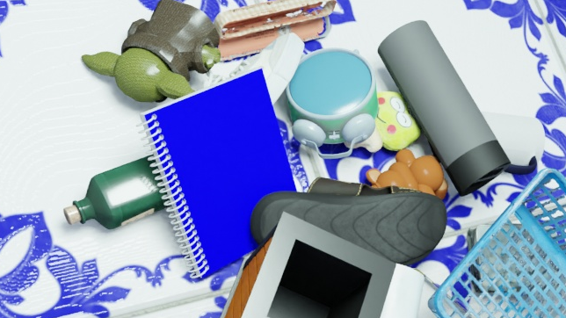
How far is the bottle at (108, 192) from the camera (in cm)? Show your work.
Edges: (65, 216), (158, 181)
Actual size parallel to the image plane: about 11.8 cm
Apparent size = sqrt((158 - 65)^2 + (216 - 181)^2) = 99 px
Focal length: about 810 px
Distance = focal length * actual size / apparent size = 810 * 11.8 / 99 = 96.5 cm
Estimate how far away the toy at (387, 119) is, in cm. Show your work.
Edges: (349, 144), (411, 144)
Actual size parallel to the image plane: about 8.8 cm
Apparent size = 411 - 349 = 62 px
Distance = focal length * actual size / apparent size = 810 * 8.8 / 62 = 115.0 cm
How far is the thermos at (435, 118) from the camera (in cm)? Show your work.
Edges: (394, 30), (486, 183)
Actual size parallel to the image plane: about 24.8 cm
Apparent size = sqrt((486 - 394)^2 + (183 - 30)^2) = 179 px
Distance = focal length * actual size / apparent size = 810 * 24.8 / 179 = 112.2 cm
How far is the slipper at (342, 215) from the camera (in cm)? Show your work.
Edges: (255, 206), (444, 232)
Actual size parallel to the image plane: about 24.7 cm
Apparent size = sqrt((444 - 255)^2 + (232 - 206)^2) = 191 px
Distance = focal length * actual size / apparent size = 810 * 24.7 / 191 = 104.7 cm
